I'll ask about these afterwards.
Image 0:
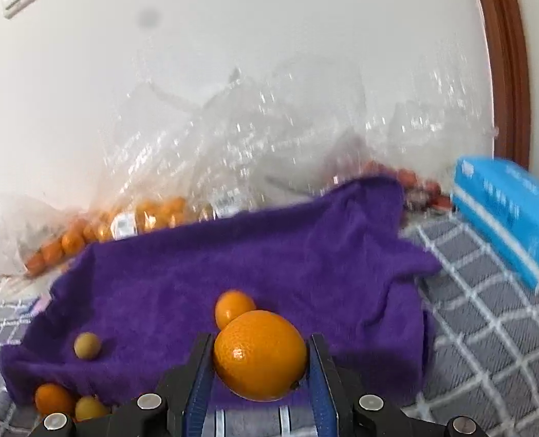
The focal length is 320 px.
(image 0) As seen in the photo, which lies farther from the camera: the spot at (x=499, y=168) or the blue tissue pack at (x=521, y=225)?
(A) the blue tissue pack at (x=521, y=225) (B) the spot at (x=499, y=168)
B
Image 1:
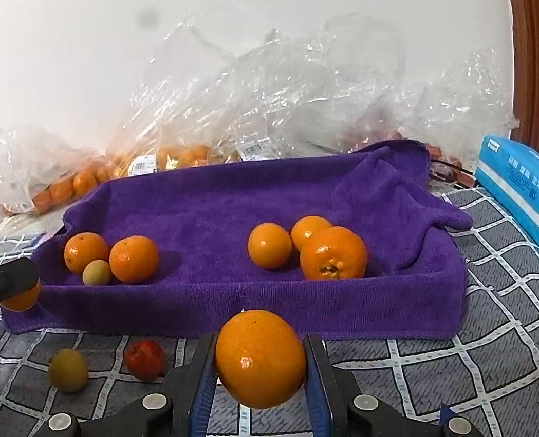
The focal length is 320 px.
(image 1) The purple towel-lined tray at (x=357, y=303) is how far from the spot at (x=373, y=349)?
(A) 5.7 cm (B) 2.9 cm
B
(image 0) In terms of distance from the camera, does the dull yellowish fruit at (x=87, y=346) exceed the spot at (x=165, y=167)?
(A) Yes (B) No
B
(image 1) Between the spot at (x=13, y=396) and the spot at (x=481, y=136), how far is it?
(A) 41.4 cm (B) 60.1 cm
B
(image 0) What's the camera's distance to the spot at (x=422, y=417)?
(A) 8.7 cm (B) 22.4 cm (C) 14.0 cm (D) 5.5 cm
C
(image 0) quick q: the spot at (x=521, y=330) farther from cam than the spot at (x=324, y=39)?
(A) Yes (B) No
B
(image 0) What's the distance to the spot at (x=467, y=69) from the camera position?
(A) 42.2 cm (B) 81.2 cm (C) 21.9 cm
A
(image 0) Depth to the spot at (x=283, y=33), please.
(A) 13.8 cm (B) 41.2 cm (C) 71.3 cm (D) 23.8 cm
B
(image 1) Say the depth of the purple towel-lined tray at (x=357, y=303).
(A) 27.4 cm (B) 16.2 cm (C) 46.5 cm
B
